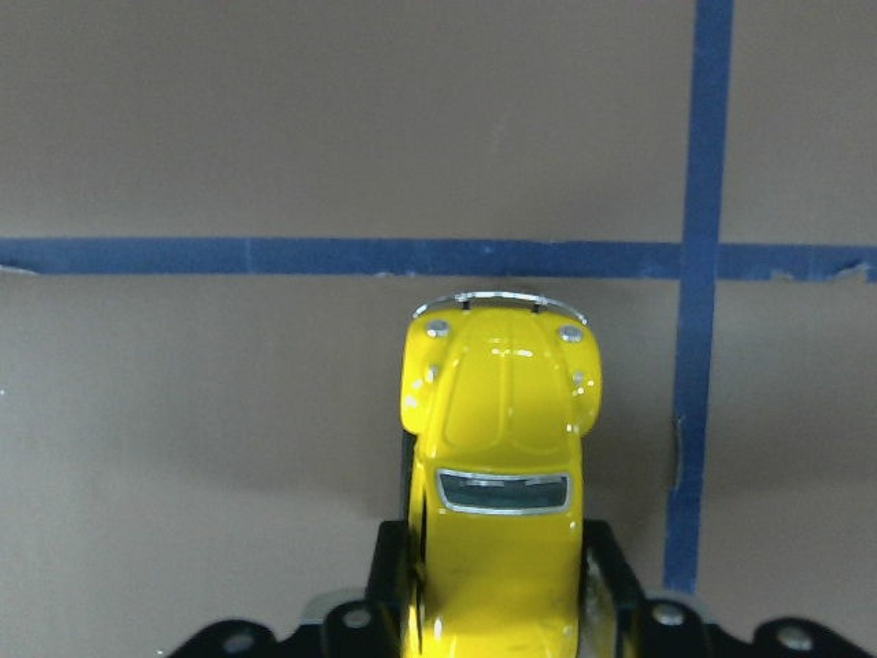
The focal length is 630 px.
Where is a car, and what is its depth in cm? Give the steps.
Location: (500, 366)
Edge pixels: (410, 474), (583, 474)
Size in pixels = 583 - 410 = 173 px
True size ~ 3.9 cm
Distance from the camera = focal length * true size / size in pixels = 630 * 3.9 / 173 = 14.2 cm
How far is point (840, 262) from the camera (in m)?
0.17
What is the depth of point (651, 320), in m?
0.17
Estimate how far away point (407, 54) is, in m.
0.17
